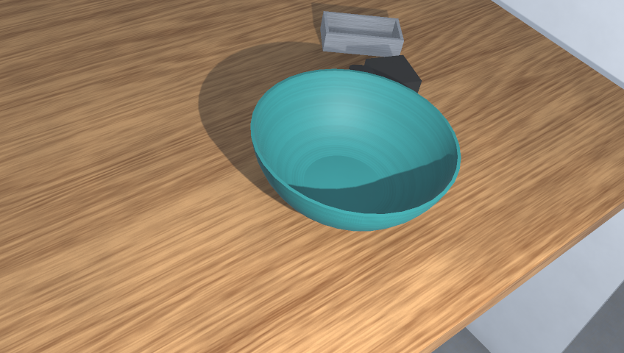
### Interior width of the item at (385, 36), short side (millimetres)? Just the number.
39

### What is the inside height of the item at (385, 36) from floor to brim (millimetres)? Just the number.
22

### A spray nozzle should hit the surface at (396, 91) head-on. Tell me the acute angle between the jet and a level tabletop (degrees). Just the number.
14

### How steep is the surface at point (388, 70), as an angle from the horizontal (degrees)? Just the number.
0

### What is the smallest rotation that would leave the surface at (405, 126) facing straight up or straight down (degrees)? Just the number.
58

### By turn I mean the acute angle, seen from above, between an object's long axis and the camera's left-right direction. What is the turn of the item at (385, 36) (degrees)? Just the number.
3

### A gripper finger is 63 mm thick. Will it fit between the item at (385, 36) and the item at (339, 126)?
Yes.

